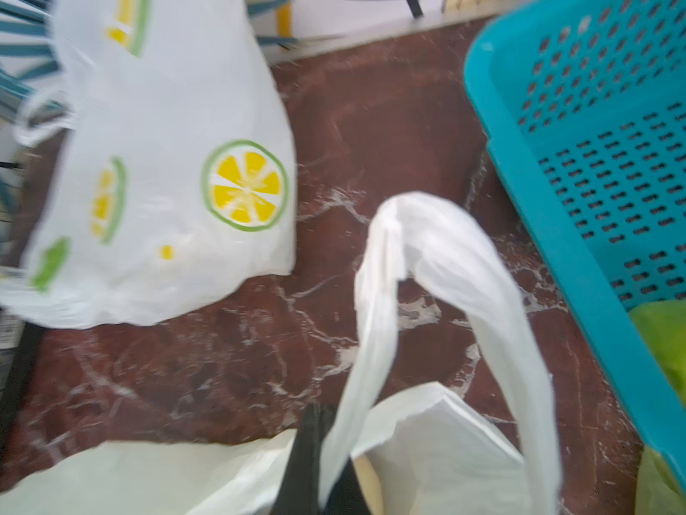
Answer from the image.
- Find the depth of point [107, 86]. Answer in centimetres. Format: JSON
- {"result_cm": 21}
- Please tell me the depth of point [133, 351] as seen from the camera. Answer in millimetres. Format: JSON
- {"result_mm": 304}
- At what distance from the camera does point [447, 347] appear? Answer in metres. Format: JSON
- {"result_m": 0.24}
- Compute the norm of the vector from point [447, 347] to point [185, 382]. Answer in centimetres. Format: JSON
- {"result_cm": 25}
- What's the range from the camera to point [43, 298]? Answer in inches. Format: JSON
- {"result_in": 9}
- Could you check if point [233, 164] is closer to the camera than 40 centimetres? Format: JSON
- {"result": true}
